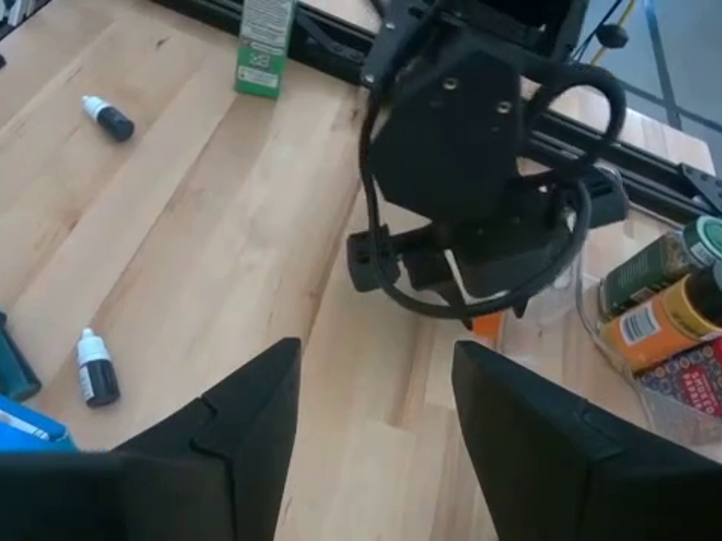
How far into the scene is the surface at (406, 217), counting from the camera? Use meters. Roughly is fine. 0.44
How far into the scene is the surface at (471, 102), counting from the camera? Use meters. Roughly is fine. 0.20
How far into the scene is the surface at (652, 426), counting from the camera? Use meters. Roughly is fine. 0.40
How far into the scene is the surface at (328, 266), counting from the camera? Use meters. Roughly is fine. 0.39
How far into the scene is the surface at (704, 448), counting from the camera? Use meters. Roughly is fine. 0.39
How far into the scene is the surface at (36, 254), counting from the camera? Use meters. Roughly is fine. 0.32
